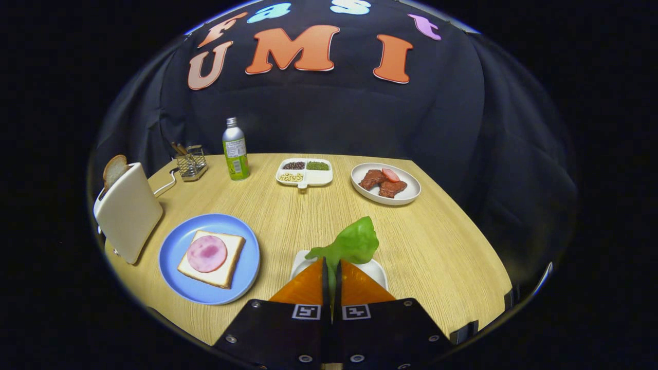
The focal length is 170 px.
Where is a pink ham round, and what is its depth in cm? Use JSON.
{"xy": [206, 251], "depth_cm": 19.7}
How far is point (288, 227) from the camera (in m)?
0.31
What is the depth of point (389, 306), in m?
0.06
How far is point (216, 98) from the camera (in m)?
0.51
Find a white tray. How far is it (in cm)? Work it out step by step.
Location: (318, 178)
Edge pixels: (276, 173), (332, 173)
Apparent size = 332 - 276 = 56 px
Physical size ≈ 16.6 cm
Depth = focal length × physical size / apparent size = 170 × 16.6 / 56 = 50.4 cm
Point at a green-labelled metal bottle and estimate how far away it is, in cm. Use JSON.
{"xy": [234, 135], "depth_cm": 36.4}
